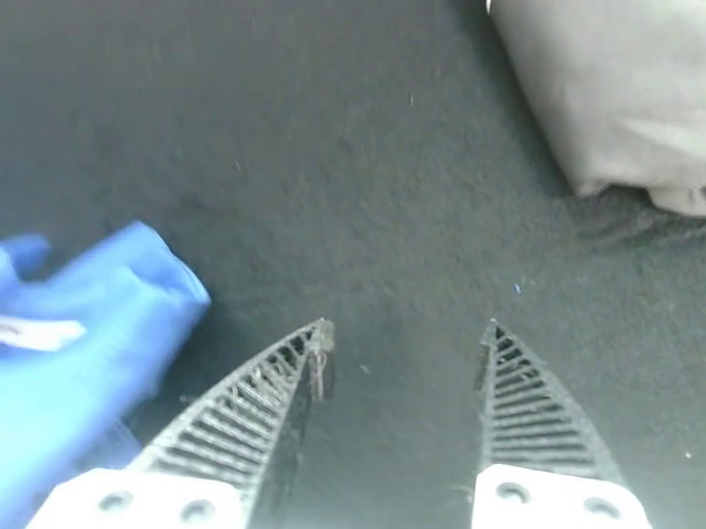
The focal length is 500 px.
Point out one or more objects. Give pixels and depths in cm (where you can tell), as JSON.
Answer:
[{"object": "blue shirt", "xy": [77, 332]}, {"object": "grey shirt", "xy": [613, 95], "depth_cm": 16.3}]

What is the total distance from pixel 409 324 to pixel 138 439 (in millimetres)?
113

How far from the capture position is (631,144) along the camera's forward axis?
16.3 cm

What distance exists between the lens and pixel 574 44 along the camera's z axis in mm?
172

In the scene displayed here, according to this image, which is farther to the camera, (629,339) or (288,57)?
(288,57)

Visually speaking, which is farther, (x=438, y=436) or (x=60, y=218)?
(x=60, y=218)

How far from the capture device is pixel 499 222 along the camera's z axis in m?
0.19

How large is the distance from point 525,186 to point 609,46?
5.5 centimetres

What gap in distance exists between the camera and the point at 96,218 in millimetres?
236

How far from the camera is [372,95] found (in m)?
0.23

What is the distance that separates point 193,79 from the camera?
258 mm

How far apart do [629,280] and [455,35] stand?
0.444 ft

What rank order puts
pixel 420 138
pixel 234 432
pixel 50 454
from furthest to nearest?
1. pixel 420 138
2. pixel 50 454
3. pixel 234 432

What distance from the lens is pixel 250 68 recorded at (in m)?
0.25

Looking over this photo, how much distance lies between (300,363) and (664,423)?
119 mm

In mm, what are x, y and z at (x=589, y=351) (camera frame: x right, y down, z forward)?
(75, 29, 169)

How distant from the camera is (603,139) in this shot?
0.17 m

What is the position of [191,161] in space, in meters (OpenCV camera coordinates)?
(-0.084, -0.049, 0.238)
